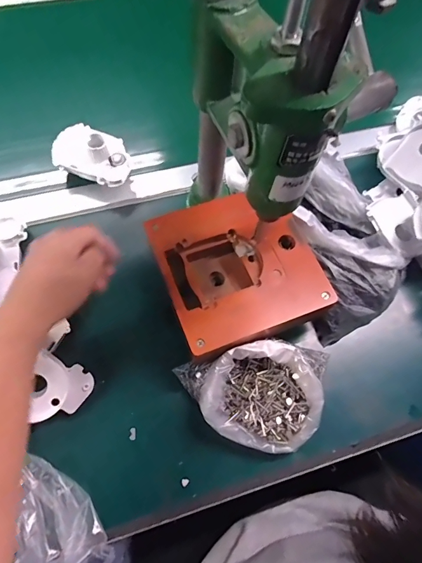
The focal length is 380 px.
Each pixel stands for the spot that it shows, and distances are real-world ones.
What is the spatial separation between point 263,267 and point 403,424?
21.8cm

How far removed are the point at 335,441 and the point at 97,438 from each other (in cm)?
23.5

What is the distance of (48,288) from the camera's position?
29.2 cm

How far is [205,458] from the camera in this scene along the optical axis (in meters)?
0.367

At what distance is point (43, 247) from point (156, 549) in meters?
0.398

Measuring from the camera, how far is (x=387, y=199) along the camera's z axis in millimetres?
470

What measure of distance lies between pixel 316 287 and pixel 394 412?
0.161 m

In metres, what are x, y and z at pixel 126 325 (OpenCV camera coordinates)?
(-0.098, 0.050, 0.439)

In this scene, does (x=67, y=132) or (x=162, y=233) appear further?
(x=67, y=132)

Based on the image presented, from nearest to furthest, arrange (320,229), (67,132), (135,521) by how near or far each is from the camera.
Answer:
(135,521)
(320,229)
(67,132)

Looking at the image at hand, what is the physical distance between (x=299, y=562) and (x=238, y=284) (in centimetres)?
24.8

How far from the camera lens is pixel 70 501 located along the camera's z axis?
1.116 ft

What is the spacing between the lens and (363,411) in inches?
15.56

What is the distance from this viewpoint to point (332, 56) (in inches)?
7.34

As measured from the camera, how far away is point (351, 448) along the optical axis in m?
0.378

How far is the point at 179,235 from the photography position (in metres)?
0.391

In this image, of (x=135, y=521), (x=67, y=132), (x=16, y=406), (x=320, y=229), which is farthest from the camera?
(x=67, y=132)

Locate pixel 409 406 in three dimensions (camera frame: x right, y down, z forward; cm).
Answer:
(21.0, 13.3, 40.1)

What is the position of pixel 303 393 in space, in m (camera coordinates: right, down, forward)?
(0.090, 0.109, 0.369)

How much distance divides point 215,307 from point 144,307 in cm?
12.0

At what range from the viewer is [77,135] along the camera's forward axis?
479 mm

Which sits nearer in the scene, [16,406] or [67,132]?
[16,406]

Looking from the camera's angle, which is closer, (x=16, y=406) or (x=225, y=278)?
(x=16, y=406)
